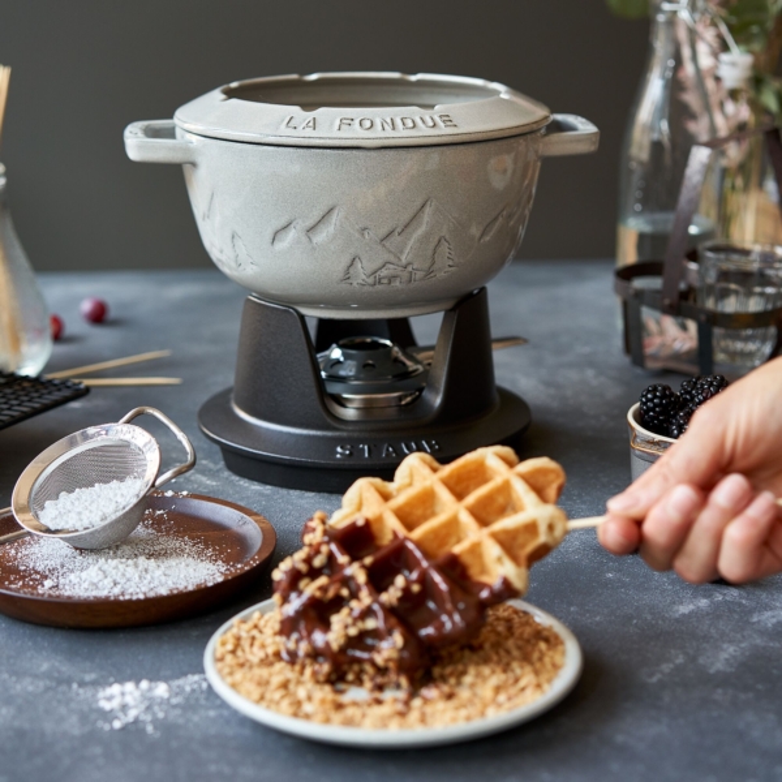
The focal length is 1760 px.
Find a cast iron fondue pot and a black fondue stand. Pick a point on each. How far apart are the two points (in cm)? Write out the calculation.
Cast iron fondue pot: at (360, 183), depth ≈ 92.7 cm
Black fondue stand: at (344, 437), depth ≈ 98.6 cm
Gap across the image ≈ 13.6 cm
Depth gap = 98.6 − 92.7 = 5.9 cm
Distance = √(gap across the image² + depth gap²) = √(13.6² + 5.9²) = 14.8 cm
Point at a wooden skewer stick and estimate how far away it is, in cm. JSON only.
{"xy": [107, 364], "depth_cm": 123.1}
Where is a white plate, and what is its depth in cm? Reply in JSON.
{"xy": [402, 735], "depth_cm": 72.4}
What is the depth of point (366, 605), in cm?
75.4
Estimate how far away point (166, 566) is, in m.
0.859
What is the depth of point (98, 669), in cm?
81.0
